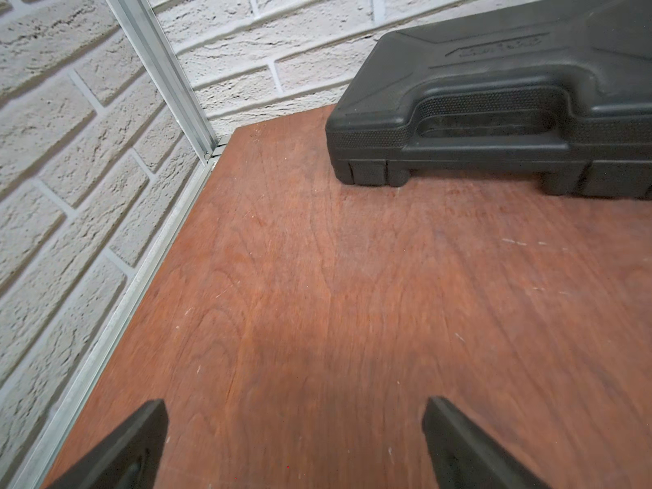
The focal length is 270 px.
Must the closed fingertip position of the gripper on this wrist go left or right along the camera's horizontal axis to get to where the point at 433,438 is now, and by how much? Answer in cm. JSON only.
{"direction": "right", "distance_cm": 4.4}

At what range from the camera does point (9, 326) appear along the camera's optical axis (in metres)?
0.19

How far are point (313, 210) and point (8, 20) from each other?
305 millimetres

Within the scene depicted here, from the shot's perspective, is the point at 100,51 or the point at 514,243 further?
the point at 100,51

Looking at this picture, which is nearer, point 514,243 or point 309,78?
point 514,243

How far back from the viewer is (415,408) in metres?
0.17

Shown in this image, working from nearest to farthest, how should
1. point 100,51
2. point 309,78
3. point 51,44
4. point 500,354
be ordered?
point 500,354
point 51,44
point 100,51
point 309,78

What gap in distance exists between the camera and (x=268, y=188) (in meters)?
0.35

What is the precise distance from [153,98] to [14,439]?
36.6 cm

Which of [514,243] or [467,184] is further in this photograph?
[467,184]

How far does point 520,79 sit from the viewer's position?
21.2cm

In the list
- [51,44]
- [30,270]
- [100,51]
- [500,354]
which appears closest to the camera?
[500,354]

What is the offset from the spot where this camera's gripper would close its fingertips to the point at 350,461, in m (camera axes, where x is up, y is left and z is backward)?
(-0.064, -0.023, -0.062)

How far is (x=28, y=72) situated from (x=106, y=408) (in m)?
0.29

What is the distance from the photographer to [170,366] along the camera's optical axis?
8.90 inches

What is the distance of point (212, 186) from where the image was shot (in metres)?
0.40

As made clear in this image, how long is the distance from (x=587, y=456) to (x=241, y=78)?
501 mm

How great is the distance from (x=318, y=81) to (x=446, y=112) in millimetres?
252

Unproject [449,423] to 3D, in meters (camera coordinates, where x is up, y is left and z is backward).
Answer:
(-0.049, -0.035, -0.083)

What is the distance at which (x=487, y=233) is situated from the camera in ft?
0.76

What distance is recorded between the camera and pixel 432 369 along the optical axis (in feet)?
0.58

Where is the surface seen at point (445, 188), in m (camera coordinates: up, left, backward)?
(0.049, -0.110, -0.270)

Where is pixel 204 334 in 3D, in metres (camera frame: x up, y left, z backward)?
(-0.076, 0.111, -0.236)

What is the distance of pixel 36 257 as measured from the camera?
21.0 cm

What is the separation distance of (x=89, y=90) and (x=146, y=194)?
11.7cm

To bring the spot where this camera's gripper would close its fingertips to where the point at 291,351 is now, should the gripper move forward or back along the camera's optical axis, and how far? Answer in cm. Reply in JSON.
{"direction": "forward", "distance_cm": 11.1}

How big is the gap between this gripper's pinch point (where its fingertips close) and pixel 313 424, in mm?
95
